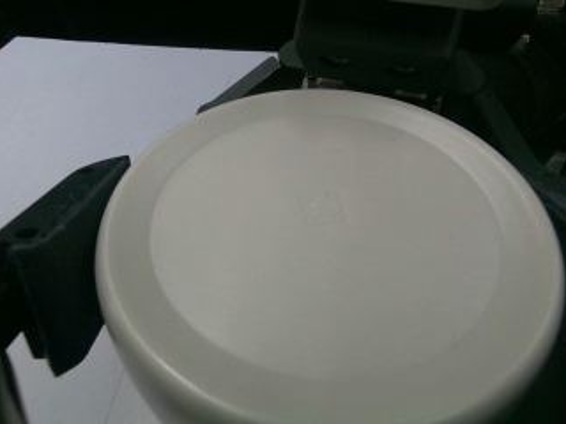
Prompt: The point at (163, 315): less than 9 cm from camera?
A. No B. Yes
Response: B.

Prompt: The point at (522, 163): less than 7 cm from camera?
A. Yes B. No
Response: B.

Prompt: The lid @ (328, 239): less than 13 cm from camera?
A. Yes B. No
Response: A.

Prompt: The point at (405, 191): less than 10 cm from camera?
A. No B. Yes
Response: B.

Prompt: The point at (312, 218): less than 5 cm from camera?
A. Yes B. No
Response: B.

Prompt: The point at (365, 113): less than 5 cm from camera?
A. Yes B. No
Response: B.

